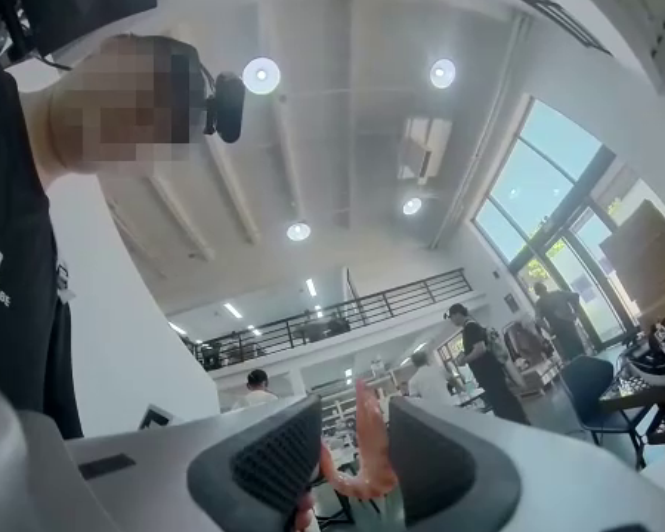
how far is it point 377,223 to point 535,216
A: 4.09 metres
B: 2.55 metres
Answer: A: 4.09 metres
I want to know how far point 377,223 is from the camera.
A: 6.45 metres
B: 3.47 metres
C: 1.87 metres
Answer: A: 6.45 metres
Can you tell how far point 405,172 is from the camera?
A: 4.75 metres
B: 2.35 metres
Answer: A: 4.75 metres
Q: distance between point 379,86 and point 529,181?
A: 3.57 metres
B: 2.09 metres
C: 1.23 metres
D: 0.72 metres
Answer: A: 3.57 metres
